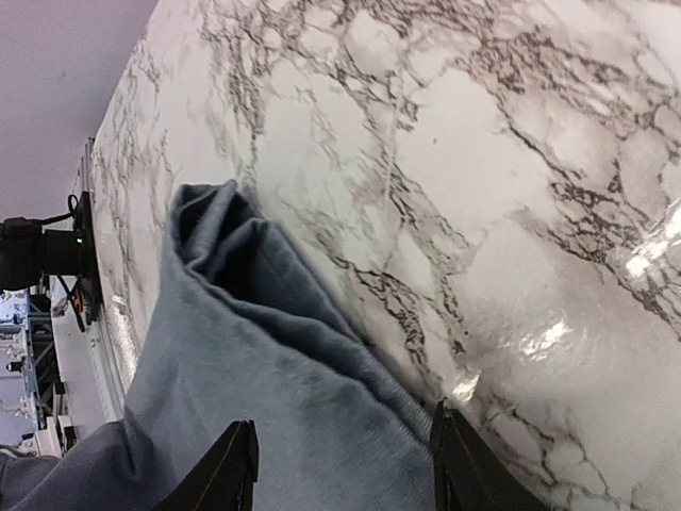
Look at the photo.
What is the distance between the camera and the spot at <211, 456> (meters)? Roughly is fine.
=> Looks like 0.07m.
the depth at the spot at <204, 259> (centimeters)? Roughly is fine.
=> Maybe 17cm.
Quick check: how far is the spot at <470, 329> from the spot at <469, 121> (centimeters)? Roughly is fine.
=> 7cm or so.
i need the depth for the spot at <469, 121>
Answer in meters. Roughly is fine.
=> I'd say 0.11m.
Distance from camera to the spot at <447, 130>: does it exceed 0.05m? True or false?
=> True.
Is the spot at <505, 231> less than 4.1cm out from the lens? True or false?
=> False.
